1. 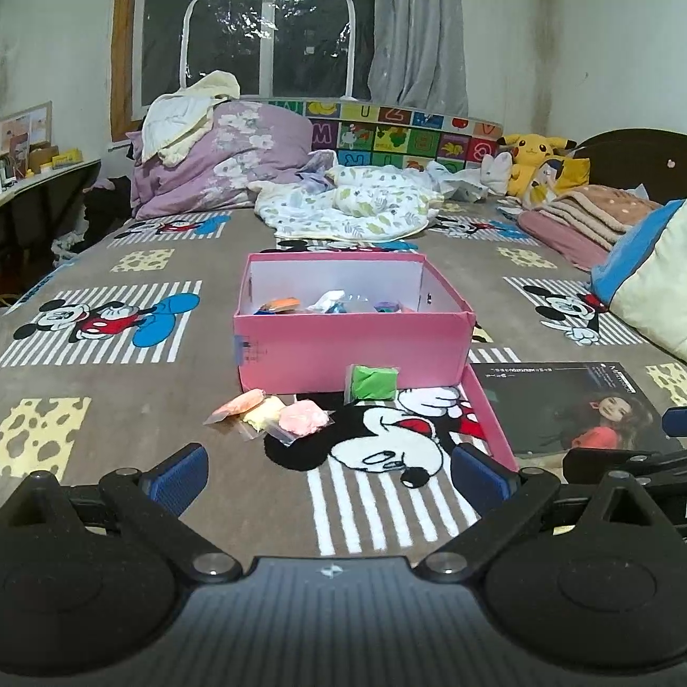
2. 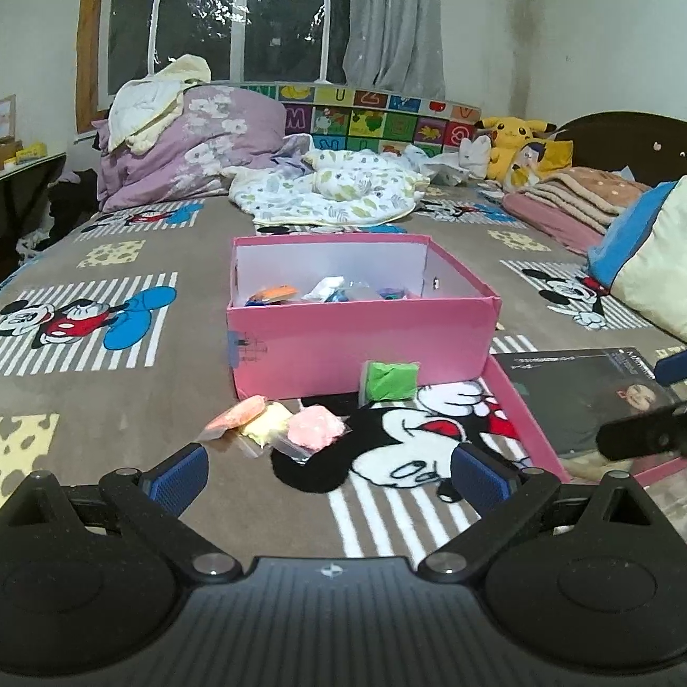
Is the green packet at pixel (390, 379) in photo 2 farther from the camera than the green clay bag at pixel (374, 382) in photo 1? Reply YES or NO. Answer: NO
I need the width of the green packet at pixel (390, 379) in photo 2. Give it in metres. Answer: 0.040 meters
